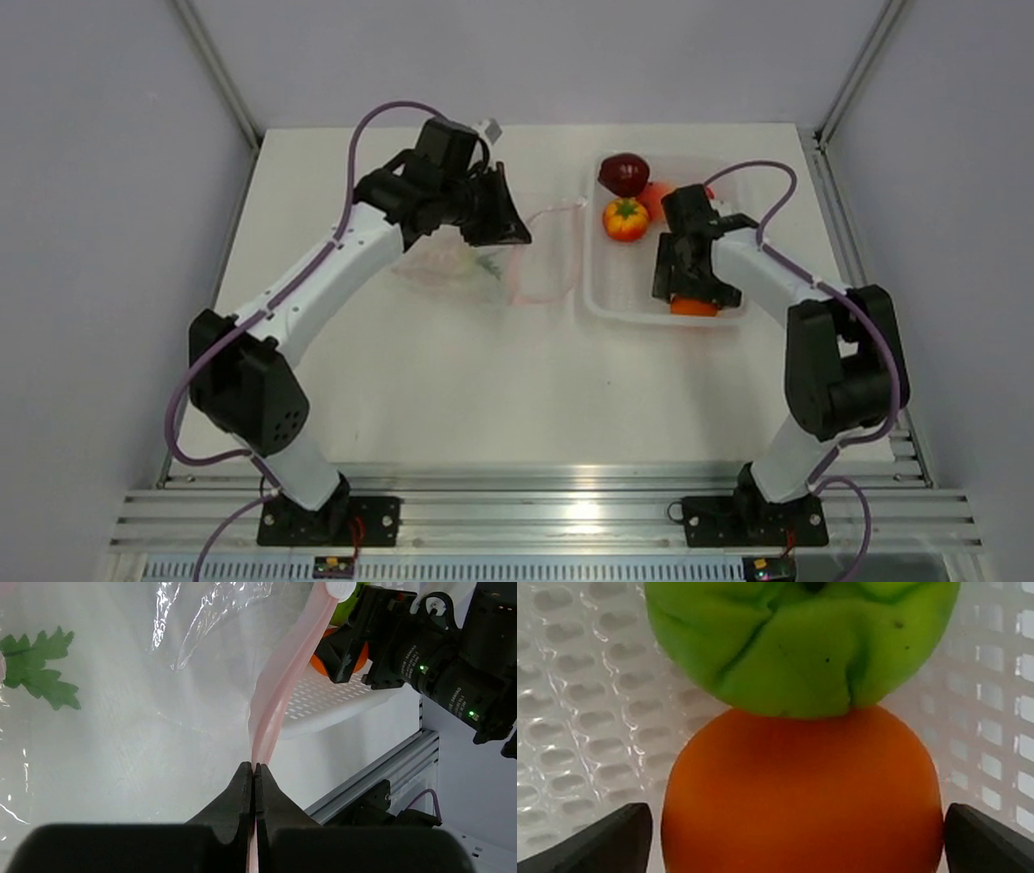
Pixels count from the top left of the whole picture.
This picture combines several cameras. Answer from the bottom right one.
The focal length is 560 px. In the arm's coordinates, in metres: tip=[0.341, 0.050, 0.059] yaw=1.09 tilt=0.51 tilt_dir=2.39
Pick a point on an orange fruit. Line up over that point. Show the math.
Orange fruit: at (796, 827)
Going straight down, the gripper lands at: (794, 818)
Error right in the picture ≈ -0.003 m
Error up in the picture ≈ 0.013 m
Picture right, in the arm's axes = (cos(yaw), sin(yaw)) = (cos(1.09), sin(1.09)) = (0.462, 0.887)
Picture up, in the arm's axes = (-sin(yaw), cos(yaw)) = (-0.887, 0.462)
Move = error right × picture right + error up × picture up = -0.003 × (0.462, 0.887) + 0.013 × (-0.887, 0.462) = (-0.013, 0.003) m
Goal = tip + move = (0.341, 0.050) + (-0.013, 0.003) = (0.328, 0.053) m
Distance to move = √((-0.013)² + 0.003²) = 0.013 m
Lined up before moving (within 0.02 m)? 0.013 < 0.02, so yes
